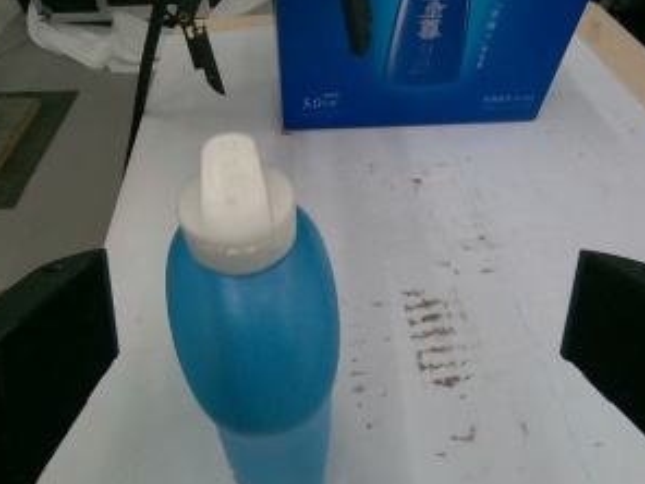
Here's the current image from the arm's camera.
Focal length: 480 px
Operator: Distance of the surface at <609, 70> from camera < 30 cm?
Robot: no
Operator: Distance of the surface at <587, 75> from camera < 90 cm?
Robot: yes
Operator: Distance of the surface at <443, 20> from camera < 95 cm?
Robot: yes
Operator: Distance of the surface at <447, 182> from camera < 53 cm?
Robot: yes
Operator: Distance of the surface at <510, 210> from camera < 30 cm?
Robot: no
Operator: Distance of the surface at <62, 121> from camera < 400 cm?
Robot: yes
